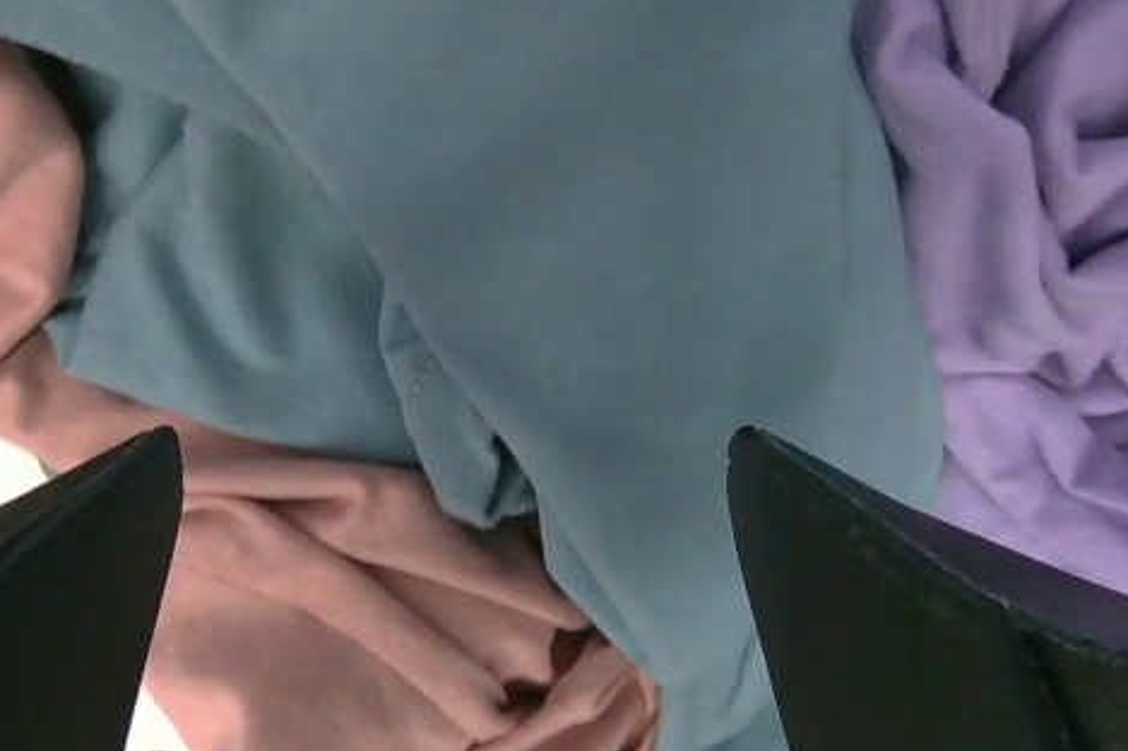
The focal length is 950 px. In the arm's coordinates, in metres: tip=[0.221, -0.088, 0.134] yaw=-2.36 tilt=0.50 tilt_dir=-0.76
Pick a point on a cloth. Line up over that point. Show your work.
Cloth: at (359, 651)
Spot straight below the gripper: (455, 400)
Offset right in the picture: about -0.019 m
Offset up in the picture: about -0.053 m
Picture right, in the arm's axes = (cos(yaw), sin(yaw)) = (cos(-2.36), sin(-2.36)) = (-0.710, -0.704)
Picture up, in the arm's axes = (-sin(yaw), cos(yaw)) = (0.704, -0.710)
Move = offset right * picture right + offset up * picture up = -0.019 * (-0.710, -0.704) + (-0.053) * (0.704, -0.710) = (-0.024, 0.051) m
Goal = tip + move = (0.221, -0.088) + (-0.024, 0.051) = (0.197, -0.037) m
Length of the move = sqrt((-0.024)^2 + 0.051^2) = 0.056 m
Lined up already (within 0.02 m)? 0.056 >= 0.02, so no
